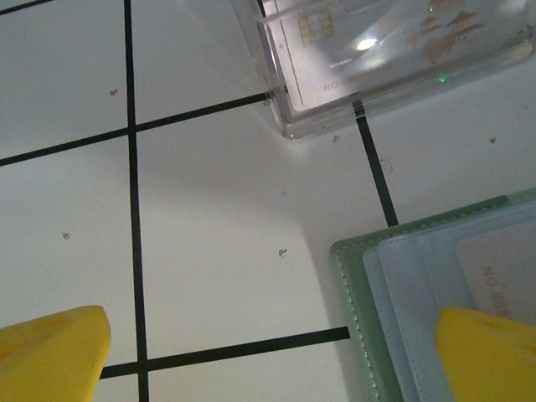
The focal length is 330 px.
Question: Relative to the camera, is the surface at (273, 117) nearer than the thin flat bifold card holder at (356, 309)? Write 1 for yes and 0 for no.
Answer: 0

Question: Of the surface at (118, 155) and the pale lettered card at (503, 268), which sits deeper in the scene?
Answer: the surface at (118, 155)

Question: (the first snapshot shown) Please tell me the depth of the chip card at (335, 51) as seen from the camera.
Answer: about 4.6 inches

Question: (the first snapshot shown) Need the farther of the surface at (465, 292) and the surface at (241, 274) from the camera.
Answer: the surface at (241, 274)

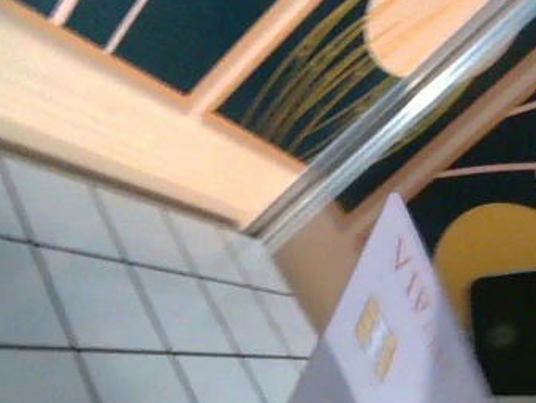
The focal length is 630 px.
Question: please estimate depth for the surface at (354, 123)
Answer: about 33.5 inches

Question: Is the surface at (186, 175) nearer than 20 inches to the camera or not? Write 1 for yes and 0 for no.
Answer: 0

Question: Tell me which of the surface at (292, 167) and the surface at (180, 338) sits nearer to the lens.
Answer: the surface at (180, 338)

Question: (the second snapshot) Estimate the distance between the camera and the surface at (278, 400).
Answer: about 23.7 inches

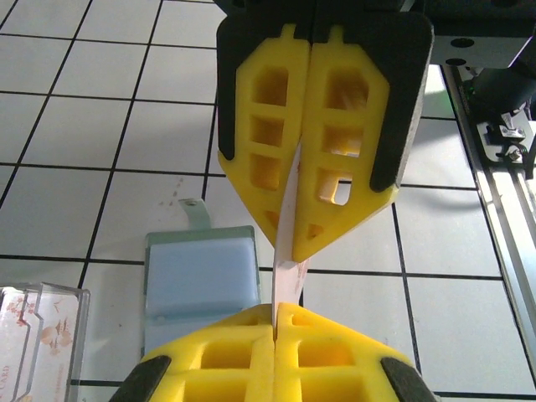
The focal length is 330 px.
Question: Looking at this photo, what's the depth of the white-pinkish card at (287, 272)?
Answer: about 3.8 inches

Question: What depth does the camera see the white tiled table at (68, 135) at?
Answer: about 14.5 inches

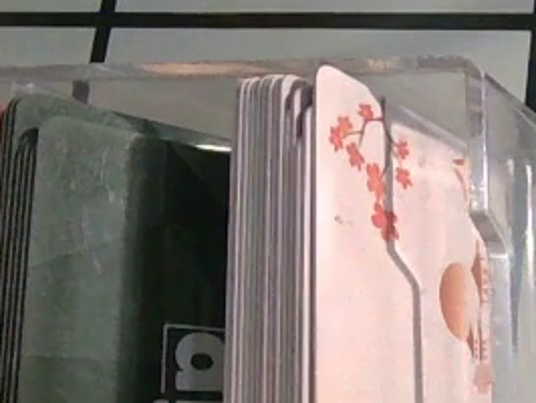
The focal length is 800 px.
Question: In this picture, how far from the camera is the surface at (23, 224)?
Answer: about 4.5 inches

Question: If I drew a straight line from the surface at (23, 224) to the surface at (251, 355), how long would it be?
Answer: about 1.4 inches

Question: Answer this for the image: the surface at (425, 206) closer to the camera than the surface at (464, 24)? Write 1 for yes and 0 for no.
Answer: 1

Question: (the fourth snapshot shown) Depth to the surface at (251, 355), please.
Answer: about 4.2 inches

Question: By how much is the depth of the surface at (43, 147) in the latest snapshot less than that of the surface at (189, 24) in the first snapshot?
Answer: 1.9 inches

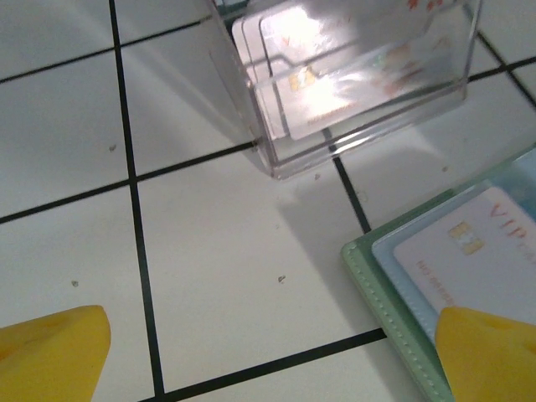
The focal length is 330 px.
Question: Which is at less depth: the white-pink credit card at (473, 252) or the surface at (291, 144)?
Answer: the white-pink credit card at (473, 252)

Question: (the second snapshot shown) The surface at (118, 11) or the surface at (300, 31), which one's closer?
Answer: the surface at (118, 11)

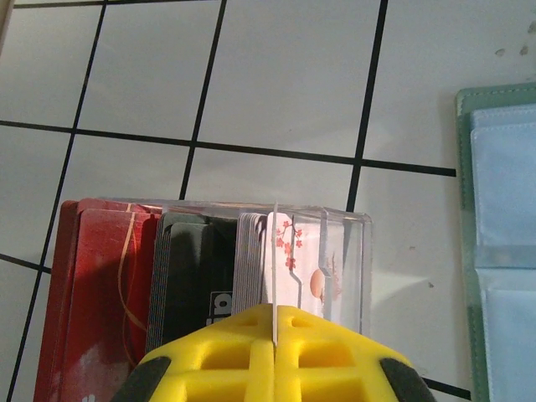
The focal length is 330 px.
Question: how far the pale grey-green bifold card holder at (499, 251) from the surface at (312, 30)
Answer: about 6.0 inches

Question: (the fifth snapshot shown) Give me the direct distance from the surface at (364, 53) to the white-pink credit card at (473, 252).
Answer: about 3.6 inches

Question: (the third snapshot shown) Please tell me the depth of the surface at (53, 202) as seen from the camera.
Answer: about 13.0 inches

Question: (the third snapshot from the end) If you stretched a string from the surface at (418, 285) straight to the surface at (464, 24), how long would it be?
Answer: about 3.0 inches

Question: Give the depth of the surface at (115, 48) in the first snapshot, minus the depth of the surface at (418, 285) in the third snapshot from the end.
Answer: 2.2 inches

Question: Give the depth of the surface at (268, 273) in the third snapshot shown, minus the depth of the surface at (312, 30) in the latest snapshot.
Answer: 4.7 inches

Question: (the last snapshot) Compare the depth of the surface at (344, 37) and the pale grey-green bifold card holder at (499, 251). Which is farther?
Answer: the surface at (344, 37)

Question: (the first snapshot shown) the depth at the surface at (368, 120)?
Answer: about 5.3 inches

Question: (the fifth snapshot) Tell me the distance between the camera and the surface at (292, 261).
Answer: about 5.6 inches

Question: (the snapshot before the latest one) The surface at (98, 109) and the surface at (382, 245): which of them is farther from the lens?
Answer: the surface at (98, 109)

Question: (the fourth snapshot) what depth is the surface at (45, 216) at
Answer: about 4.5 inches

